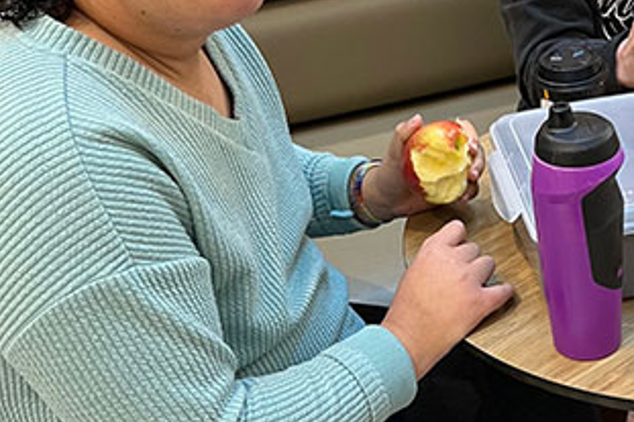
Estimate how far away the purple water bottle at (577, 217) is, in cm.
99.6
